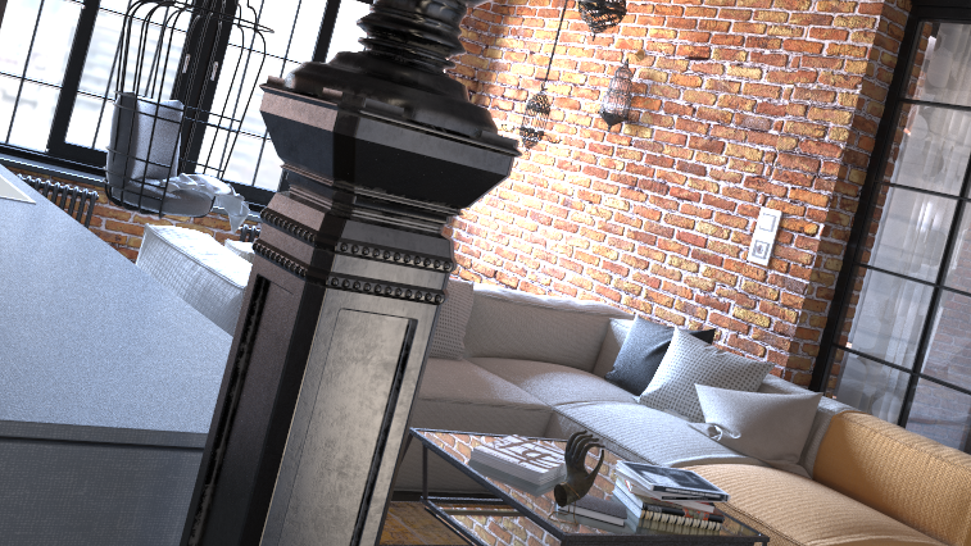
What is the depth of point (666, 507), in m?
3.16
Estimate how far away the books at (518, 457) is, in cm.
328.7
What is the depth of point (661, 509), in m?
3.16
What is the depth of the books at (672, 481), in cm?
317.6
